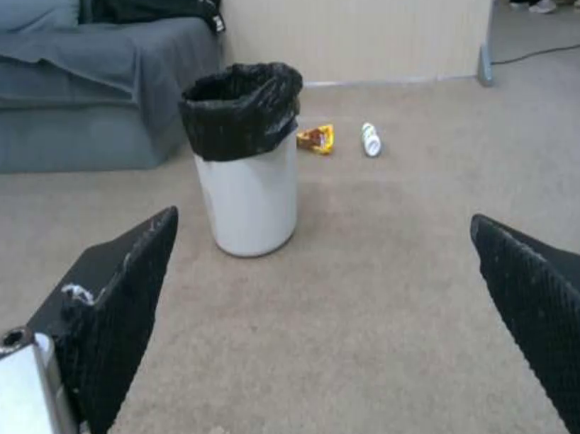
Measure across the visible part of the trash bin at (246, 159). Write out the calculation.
Physical span ≈ 19.8 cm
Opposite edges: (195, 159), (296, 159)
Span in the image = 296 - 195 = 101 px
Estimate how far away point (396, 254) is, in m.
0.696
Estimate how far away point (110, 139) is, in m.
1.097
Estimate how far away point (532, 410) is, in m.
0.445
